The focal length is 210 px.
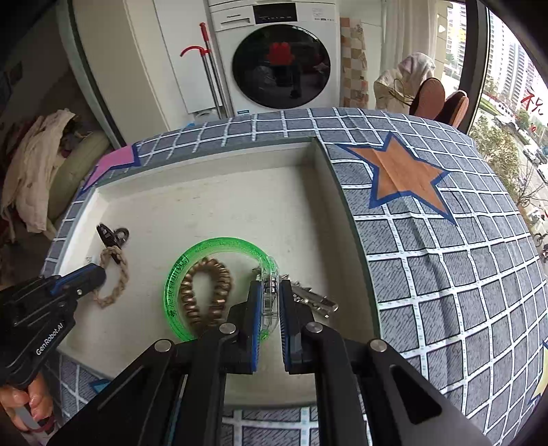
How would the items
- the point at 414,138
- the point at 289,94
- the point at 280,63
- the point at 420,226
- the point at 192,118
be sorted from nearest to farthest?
the point at 420,226 < the point at 414,138 < the point at 280,63 < the point at 289,94 < the point at 192,118

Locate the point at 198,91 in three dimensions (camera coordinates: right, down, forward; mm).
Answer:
(-378, -774, 911)

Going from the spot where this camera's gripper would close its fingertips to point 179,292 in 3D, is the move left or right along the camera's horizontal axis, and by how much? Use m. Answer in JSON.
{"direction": "left", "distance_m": 0.060}

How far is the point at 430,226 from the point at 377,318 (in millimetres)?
124

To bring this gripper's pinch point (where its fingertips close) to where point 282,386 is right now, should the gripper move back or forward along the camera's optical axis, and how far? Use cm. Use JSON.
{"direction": "back", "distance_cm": 2.3}

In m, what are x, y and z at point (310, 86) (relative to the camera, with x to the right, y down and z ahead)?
(0.217, -0.766, 0.883)

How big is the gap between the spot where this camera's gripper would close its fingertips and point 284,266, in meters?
0.029

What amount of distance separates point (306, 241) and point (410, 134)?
0.256 metres

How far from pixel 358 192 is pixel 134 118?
3.253ft

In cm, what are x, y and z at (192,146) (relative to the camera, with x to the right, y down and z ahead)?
(-10.8, -12.5, 27.1)

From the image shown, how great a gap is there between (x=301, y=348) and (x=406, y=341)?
0.098 metres

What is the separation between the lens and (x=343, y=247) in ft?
0.471

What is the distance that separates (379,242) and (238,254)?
0.375 ft

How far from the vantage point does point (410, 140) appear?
9.10 inches

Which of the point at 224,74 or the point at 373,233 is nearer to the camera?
the point at 373,233

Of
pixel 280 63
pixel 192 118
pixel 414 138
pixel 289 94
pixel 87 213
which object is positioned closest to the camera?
pixel 87 213

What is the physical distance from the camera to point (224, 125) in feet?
0.961

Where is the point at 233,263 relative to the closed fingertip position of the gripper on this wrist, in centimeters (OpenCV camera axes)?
(-2.8, -1.4, 2.9)

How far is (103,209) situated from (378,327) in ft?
1.067

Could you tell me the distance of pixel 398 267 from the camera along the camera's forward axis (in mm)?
140

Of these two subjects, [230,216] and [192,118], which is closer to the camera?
[230,216]

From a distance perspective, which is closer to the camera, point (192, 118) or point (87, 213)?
point (87, 213)

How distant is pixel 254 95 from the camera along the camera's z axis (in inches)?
36.74

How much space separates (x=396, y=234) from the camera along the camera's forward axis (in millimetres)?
156

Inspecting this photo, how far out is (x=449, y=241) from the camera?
0.468 feet

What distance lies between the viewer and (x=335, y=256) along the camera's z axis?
0.150 m

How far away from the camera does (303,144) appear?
194 mm
